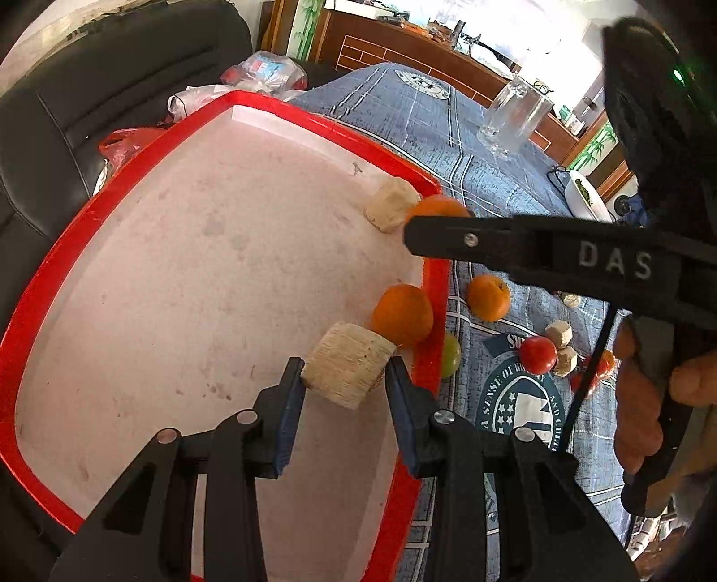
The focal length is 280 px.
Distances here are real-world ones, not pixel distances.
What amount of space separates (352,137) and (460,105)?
0.42 metres

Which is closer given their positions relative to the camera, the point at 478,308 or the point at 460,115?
the point at 478,308

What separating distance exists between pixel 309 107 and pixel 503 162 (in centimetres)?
32.7

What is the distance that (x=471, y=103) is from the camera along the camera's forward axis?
47.5cm

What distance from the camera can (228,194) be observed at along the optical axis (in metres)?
0.16

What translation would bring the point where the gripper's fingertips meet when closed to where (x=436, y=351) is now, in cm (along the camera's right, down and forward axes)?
(4.9, -0.4, 0.9)

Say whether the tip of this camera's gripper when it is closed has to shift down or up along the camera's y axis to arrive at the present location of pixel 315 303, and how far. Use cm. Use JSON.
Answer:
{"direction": "up", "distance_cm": 2.9}

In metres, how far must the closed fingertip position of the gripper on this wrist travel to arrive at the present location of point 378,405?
0.03

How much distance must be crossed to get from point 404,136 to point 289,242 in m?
0.18

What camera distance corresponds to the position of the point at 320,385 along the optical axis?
0.10 meters

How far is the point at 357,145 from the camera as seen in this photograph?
0.21 metres

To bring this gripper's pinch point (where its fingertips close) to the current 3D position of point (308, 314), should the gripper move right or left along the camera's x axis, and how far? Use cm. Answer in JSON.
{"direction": "left", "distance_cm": 1.9}

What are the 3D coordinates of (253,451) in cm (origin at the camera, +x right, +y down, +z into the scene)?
(-2.5, 4.3, 6.4)

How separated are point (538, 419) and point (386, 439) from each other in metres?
0.15

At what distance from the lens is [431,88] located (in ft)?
1.41

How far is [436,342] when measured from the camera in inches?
5.61

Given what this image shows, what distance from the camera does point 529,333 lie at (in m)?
0.21

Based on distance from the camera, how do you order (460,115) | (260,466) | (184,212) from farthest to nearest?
(460,115) > (184,212) > (260,466)

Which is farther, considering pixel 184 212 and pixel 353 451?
pixel 184 212

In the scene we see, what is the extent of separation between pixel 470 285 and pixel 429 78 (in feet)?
1.90

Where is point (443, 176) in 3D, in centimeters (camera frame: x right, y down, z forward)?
(10.9, -13.1, 27.4)

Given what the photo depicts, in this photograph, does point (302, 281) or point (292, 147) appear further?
point (292, 147)

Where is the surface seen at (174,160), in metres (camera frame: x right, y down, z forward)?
(-0.118, -0.092, 0.148)

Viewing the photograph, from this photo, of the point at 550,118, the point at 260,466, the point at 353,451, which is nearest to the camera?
the point at 260,466

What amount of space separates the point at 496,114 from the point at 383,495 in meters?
0.50

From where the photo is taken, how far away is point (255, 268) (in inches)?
5.79

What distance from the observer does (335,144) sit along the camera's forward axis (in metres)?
0.21
